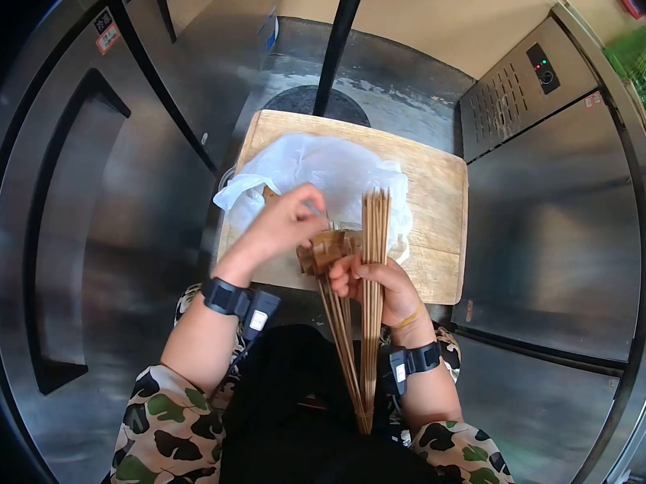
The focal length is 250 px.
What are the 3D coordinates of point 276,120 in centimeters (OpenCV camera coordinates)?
(-9.6, -24.1, 44.9)

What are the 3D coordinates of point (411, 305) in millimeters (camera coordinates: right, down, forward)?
(109, 79, 289)

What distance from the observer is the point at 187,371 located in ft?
0.720

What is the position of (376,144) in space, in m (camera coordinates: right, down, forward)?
(0.107, -0.201, 0.474)

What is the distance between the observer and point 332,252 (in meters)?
0.345

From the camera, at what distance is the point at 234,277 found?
0.854 ft

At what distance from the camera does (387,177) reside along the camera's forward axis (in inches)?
14.52

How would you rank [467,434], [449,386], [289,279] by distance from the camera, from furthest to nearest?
[289,279] > [449,386] > [467,434]

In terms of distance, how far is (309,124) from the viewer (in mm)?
454

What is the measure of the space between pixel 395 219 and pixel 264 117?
32.5cm

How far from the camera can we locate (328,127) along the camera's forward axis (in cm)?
46.2

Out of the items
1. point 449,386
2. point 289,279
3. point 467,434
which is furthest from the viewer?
point 289,279

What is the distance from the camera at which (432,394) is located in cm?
26.9

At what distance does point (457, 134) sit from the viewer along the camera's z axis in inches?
36.72

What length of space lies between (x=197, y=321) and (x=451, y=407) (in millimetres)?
354

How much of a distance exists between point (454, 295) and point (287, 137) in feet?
1.487

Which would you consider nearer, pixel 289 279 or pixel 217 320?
pixel 217 320

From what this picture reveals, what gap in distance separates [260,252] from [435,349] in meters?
0.260

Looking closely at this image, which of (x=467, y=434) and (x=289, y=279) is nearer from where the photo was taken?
(x=467, y=434)

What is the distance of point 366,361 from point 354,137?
1.332ft

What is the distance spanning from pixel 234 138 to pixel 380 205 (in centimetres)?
54.5

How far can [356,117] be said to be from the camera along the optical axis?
0.840 m
